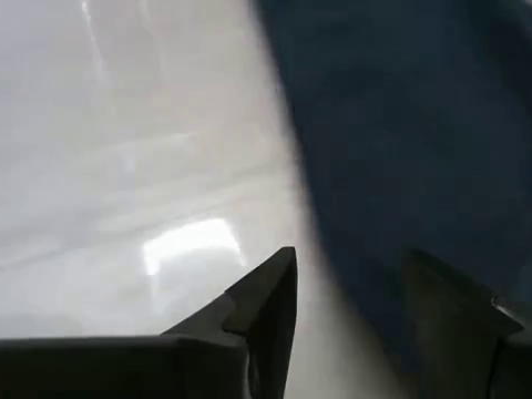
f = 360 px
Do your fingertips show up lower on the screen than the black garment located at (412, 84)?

yes

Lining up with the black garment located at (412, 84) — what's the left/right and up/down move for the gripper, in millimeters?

right 52 mm and up 48 mm

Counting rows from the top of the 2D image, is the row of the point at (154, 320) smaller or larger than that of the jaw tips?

larger

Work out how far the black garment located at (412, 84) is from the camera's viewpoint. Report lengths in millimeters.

around 232 mm

